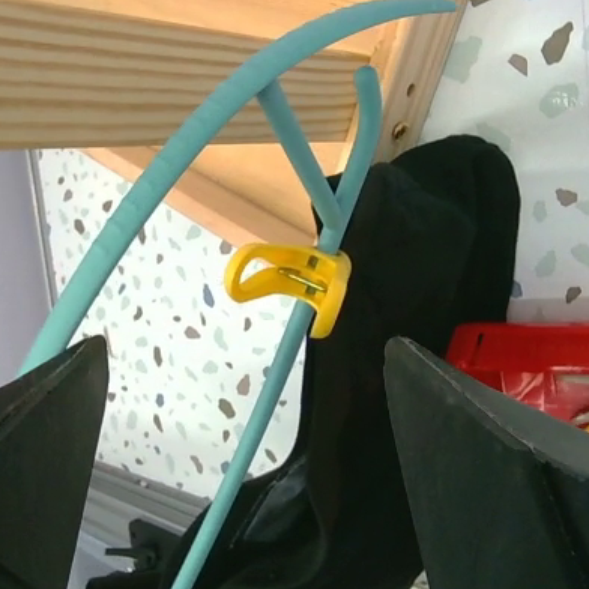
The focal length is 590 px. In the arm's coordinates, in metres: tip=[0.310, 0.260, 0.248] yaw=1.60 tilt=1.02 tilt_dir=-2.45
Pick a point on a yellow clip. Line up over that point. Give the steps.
Yellow clip: at (310, 275)
Going straight down, the gripper lands at: (560, 271)
Gap right in the image ≈ -0.009 m
Gap up in the image ≈ 0.015 m
Image right, in the arm's axes = (cos(yaw), sin(yaw)) = (cos(1.60), sin(1.60)) = (-0.029, 1.000)
Image up, in the arm's axes = (-sin(yaw), cos(yaw)) = (-1.000, -0.029)
Move = gap right · image right + gap up · image up = -0.009 · (-0.029, 1.000) + 0.015 · (-1.000, -0.029) = (-0.015, -0.009) m
Goal = tip + move = (0.310, 0.260) + (-0.015, -0.009) = (0.295, 0.251) m
Distance to move = √((-0.015)² + (-0.009)²) = 0.017 m
Lined up already (within 0.02 m)? 0.017 < 0.02, so yes
